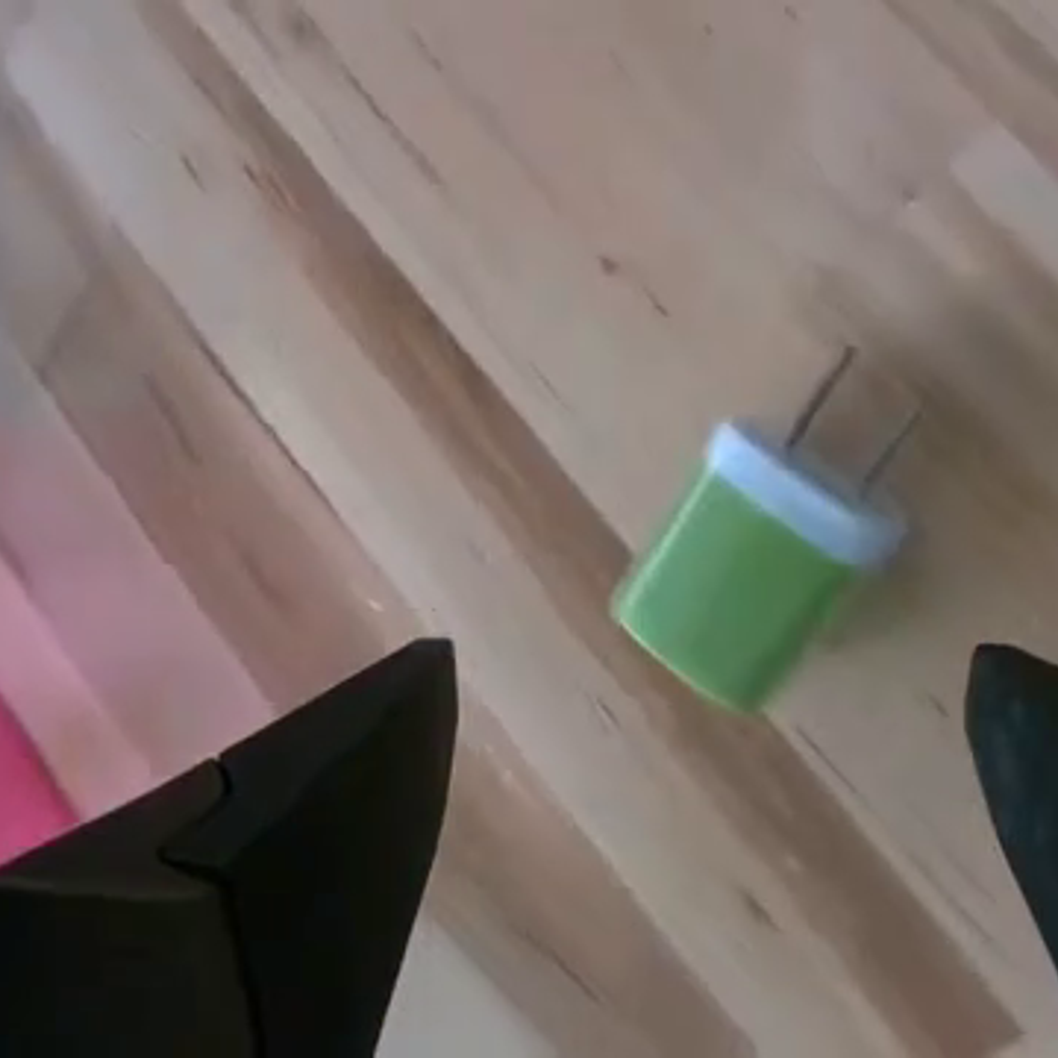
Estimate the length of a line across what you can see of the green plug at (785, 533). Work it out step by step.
Actual size ≈ 2.6 cm
Edge pixels: (705, 465), (848, 587)
Size in pixels = √((848 - 705)² + (587 - 465)²) = 188 px
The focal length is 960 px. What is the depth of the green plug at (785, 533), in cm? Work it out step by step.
Depth = focal length × actual size / size in pixels = 960 × 2.6 / 188 = 13.3 cm
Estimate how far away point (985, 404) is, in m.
0.143
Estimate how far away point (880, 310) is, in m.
0.147
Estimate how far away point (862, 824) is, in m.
0.158
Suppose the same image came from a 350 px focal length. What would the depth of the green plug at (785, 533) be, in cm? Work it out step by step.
Depth = focal length × actual size / size in pixels = 350 × 2.6 / 188 = 4.8 cm
